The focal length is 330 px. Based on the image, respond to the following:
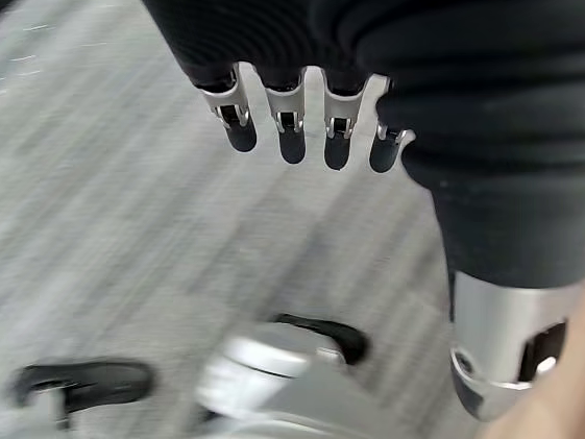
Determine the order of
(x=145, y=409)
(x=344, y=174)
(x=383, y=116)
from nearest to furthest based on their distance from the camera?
(x=383, y=116), (x=145, y=409), (x=344, y=174)

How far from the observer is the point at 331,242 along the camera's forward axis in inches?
23.82

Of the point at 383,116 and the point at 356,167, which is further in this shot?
the point at 356,167

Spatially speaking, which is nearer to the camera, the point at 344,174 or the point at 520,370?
the point at 520,370

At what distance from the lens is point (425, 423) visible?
1.866 feet

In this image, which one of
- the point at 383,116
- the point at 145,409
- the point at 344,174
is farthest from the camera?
the point at 344,174

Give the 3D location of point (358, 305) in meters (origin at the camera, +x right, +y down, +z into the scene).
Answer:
(0.122, 0.158, 0.591)

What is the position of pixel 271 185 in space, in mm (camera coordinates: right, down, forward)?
(-37, -63, 609)

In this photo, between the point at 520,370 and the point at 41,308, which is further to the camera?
the point at 41,308

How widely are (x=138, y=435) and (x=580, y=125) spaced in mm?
649

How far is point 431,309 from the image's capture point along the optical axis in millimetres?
607

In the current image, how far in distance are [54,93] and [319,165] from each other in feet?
1.489

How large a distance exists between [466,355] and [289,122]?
0.133 metres

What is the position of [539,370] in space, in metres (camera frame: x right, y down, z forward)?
(0.061, 0.037, 0.075)

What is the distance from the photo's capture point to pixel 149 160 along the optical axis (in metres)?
0.585

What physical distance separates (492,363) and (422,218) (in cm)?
59.7

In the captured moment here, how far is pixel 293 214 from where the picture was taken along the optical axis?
0.605 m

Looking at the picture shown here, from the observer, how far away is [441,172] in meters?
0.062

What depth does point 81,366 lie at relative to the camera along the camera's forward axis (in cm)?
51.8

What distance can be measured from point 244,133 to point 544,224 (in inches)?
5.62

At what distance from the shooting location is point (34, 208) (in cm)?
54.8

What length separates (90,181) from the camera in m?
0.566

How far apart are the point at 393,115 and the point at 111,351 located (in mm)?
600
